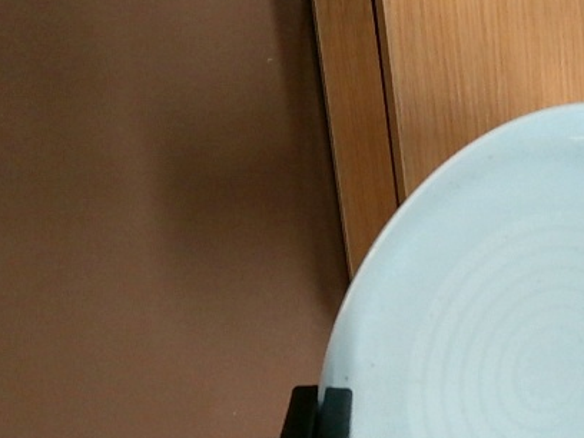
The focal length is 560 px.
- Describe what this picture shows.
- A pale blue plate is partly in view on the right beside dark gripper tips, with a plain brown surface on the left and light wood panels at the top right.
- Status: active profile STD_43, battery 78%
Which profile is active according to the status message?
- STD_43
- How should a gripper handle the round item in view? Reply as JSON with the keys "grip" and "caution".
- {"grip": "pinch it by the rim and keep it level", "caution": "use gentle force and avoid knocking it, as it may chip or break"}
- When you look at this photo, can you tell me which of the two, the pale blue plate @ (571, 334) or pixel (279, 148), is positioned farther away from the camera that took it? Answer in a sentence.
- It would be pixel (279, 148).
- Estimate the camera's range to the spot @ (501, 33). Round it. Tell me briefly.
- About 27 centimetres.
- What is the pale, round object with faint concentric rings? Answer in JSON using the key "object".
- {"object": "plate"}
